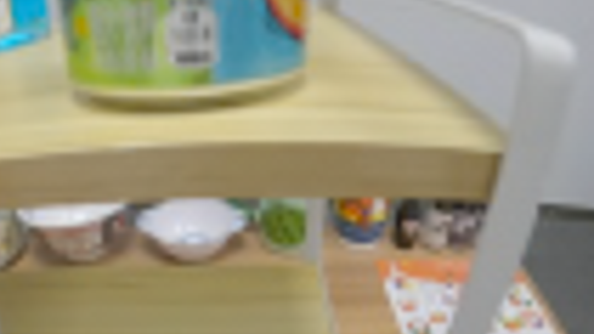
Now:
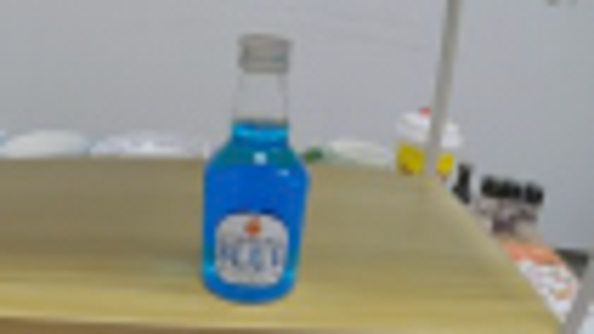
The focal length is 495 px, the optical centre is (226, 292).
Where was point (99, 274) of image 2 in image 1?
out of view
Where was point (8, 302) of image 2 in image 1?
out of view
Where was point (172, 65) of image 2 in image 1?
hidden
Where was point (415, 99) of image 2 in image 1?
hidden
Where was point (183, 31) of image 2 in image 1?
hidden
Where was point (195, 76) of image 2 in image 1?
hidden
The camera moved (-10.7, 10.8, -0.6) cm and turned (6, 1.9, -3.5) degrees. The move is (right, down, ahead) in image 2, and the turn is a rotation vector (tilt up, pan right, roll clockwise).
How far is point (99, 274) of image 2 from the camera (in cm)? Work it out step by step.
Match in image 1: out of view, so can't triangulate
Estimated depth ≈ 20.8 cm
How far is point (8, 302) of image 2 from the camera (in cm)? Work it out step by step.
Match in image 1: out of view, so can't triangulate
Estimated depth ≈ 18.8 cm
